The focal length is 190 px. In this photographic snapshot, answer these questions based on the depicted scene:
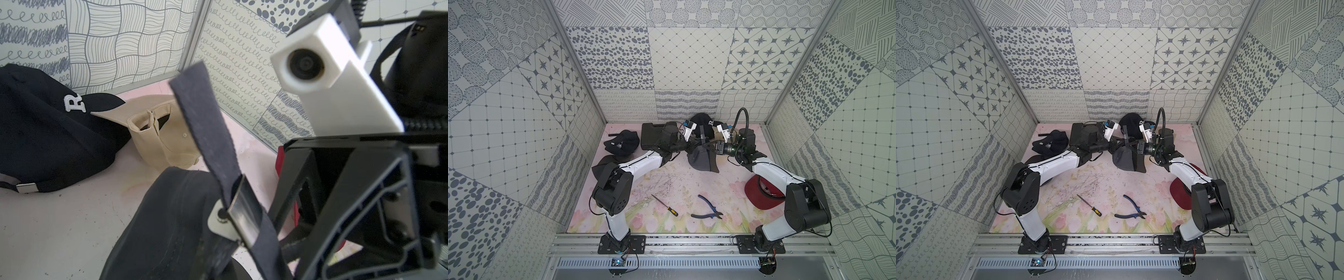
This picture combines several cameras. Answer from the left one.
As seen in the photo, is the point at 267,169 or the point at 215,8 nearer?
the point at 267,169

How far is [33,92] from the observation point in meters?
0.224

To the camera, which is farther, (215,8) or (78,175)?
(215,8)

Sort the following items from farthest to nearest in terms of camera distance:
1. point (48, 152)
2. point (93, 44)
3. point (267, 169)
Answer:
point (267, 169), point (93, 44), point (48, 152)

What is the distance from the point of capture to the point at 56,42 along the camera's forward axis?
0.997ft

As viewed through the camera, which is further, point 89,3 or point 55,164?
point 89,3

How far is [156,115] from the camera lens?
0.355 metres

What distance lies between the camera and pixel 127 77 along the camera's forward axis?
1.628ft

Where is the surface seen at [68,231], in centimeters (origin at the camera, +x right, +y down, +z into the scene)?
(-20.9, 11.5, 23.6)

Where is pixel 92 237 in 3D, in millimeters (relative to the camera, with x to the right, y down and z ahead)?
(-181, 125, 246)

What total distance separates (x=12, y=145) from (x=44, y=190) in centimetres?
6.7

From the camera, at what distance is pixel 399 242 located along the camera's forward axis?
4.11 inches

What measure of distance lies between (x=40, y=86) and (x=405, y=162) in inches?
15.33

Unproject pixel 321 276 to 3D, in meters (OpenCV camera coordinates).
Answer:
(0.043, 0.057, 0.086)

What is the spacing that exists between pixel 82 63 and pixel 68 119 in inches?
7.29

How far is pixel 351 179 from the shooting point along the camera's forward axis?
101mm

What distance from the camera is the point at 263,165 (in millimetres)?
526

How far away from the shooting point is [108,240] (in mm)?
252

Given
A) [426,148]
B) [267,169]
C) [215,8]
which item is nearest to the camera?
[426,148]

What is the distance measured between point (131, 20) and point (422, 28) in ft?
1.569

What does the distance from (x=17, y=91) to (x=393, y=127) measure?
1.206 feet

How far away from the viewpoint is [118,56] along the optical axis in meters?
0.434

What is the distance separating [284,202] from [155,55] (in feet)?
1.857
